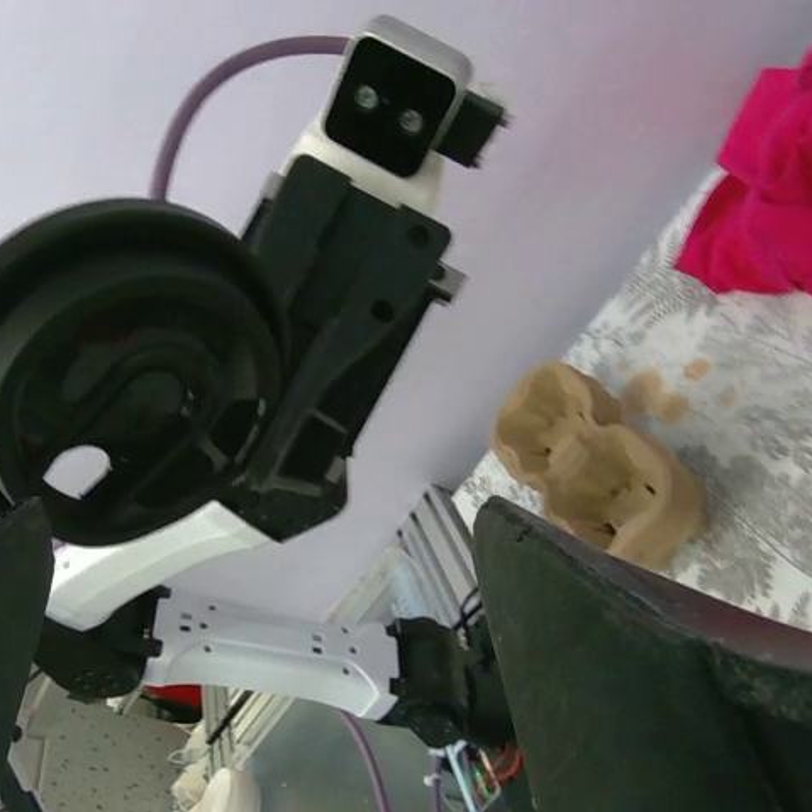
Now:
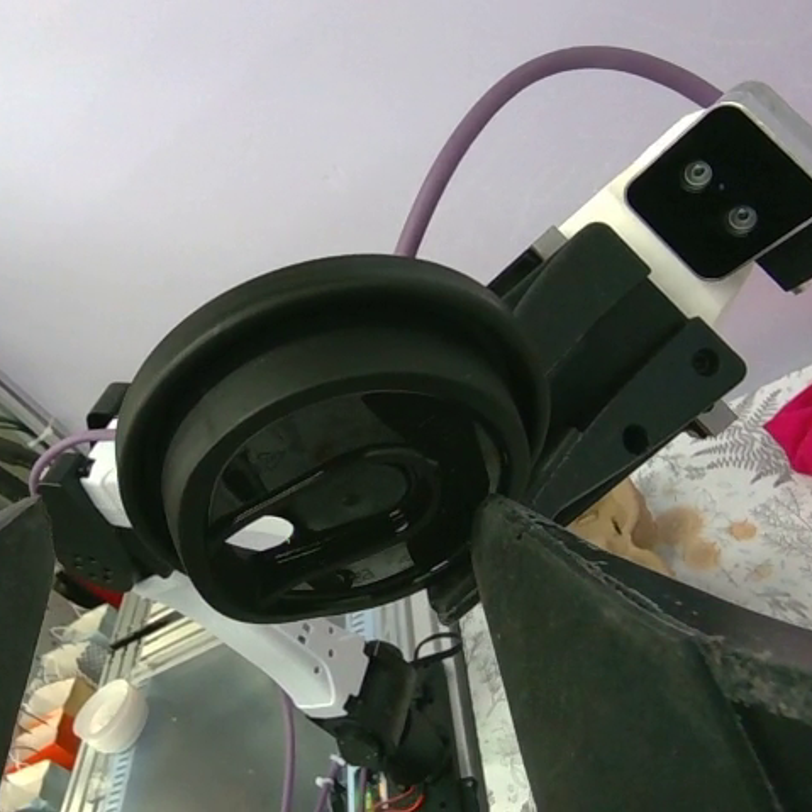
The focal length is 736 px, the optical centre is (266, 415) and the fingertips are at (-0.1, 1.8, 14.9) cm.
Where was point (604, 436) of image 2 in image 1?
[356, 315]
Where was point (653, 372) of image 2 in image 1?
[380, 256]
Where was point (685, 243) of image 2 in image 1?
[377, 152]
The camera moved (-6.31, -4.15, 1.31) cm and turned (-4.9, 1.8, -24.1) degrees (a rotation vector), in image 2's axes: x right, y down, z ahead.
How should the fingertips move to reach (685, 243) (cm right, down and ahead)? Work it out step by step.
In image 1: (377, 152)
Lens distortion: small
Corrected for the turn = (377, 152) rotated by (4.9, -1.8, 24.1) degrees = (470, 149)
Disparity in x = 470 - 685 = -215 px
Pixels from centre = 470 - 266 = 204 px
Depth = (focal length * move right - pixels from centre * move ahead) / disparity = (736 * (-6.31) - 204 * 1.31) / (-215) = (-4644.16 - 267.24) / (-215) = -4911.4 / (-215) = 22.8 cm
Right of the camera = (x - centre x) * depth / focal length = (685 - 266) * 22.8 / 736 = 13.0 cm
Down from the camera = (y - centre y) * depth / focal length = (243 - 415) * 22.8 / 736 = -5.3 cm
From the fingertips = (right, down, depth) - fingertips = (13.0, -5.3, 22.8) - (-0.1, 1.8, 14.9) = (13.1, -7.1, 7.9) cm
Between the fingers? no
